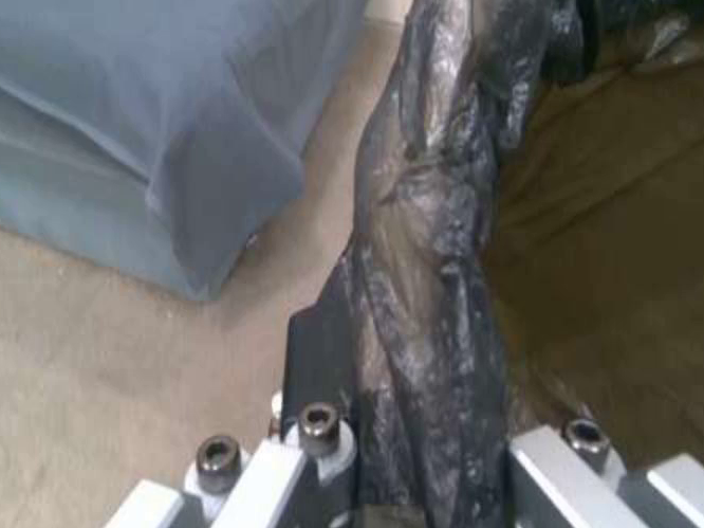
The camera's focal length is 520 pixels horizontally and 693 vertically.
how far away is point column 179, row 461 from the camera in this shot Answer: 23.7 inches.
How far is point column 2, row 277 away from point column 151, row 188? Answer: 16.8 inches.
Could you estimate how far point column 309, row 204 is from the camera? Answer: 35.3 inches.
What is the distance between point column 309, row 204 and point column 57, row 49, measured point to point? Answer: 17.4 inches.
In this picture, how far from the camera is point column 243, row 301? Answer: 29.9 inches.
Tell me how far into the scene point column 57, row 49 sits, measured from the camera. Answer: 21.2 inches.
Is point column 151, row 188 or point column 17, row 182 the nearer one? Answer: Point column 151, row 188.
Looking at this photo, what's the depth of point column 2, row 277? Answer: 29.9 inches.
